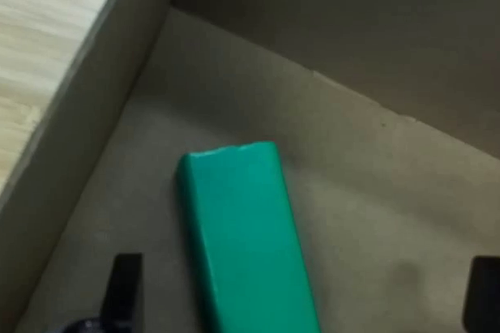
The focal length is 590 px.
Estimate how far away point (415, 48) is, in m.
0.165
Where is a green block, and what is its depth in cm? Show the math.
Location: (259, 308)
Edges: (203, 291), (305, 267)
Span in pixels = √((305 - 203)² + (291 - 267)²) = 105 px
Physical span ≈ 2.9 cm
Depth = focal length · physical span / span in pixels = 590 · 2.9 / 105 = 16.3 cm
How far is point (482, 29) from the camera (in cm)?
14.9
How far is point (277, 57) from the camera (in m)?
0.193
